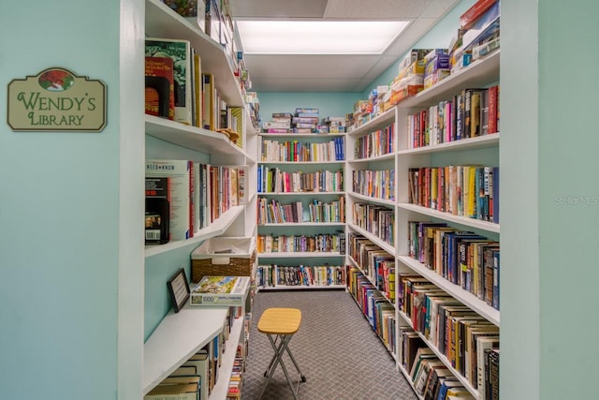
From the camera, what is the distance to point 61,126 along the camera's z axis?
29.2 inches

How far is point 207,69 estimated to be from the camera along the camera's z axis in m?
1.46

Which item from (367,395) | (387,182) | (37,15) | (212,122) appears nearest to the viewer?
(37,15)

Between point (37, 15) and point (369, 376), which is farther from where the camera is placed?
point (369, 376)

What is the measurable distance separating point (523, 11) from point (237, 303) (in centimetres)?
157

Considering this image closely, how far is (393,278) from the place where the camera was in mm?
2508

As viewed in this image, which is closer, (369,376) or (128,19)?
(128,19)

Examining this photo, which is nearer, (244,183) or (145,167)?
(145,167)

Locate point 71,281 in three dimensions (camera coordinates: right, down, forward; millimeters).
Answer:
(-550, 197, 739)

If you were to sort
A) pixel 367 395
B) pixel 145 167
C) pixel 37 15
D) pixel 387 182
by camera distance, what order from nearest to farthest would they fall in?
pixel 37 15
pixel 145 167
pixel 367 395
pixel 387 182

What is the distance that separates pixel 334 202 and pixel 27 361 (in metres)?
3.69

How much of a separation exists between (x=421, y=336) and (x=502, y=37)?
67.3 inches

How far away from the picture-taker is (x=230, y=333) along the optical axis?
79.5 inches

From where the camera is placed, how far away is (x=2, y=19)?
727 mm

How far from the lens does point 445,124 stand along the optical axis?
1778 mm

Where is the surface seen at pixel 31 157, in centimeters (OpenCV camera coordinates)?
(-65, -10, 74)

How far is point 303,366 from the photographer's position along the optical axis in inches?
94.7

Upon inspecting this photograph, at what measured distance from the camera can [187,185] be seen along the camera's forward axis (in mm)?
1010

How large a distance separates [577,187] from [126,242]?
4.40 ft

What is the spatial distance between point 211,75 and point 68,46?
618 mm

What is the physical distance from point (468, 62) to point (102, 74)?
5.10 feet

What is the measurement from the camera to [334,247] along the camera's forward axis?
4.24 m

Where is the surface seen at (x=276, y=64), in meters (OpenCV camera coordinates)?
(-0.25, -1.46, 3.29)
